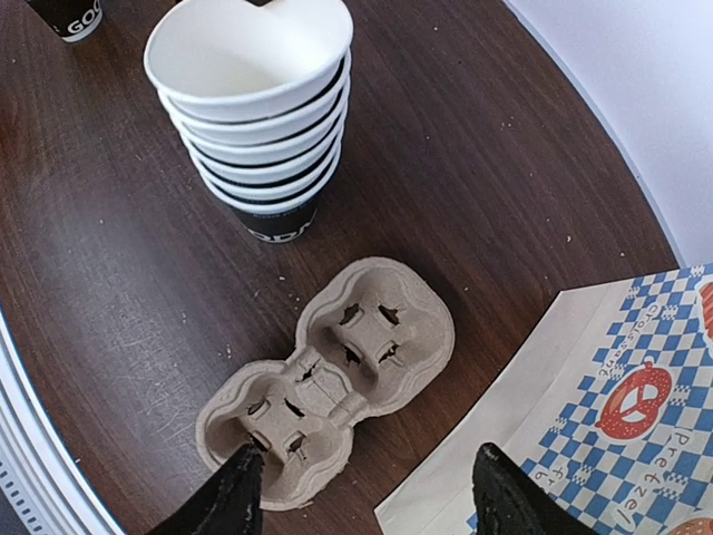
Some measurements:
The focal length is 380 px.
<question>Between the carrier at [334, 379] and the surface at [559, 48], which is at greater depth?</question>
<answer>the surface at [559, 48]</answer>
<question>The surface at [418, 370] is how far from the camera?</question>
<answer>27.4cm</answer>
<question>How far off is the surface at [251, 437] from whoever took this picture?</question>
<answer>28.3cm</answer>
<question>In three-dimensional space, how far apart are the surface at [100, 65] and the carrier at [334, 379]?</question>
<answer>41.4cm</answer>
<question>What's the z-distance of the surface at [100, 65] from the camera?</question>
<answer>31.3cm</answer>
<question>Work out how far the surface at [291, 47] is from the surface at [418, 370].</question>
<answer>22.8cm</answer>
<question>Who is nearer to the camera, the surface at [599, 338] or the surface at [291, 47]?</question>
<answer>the surface at [291, 47]</answer>
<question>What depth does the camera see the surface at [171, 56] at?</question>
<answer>12.5cm</answer>
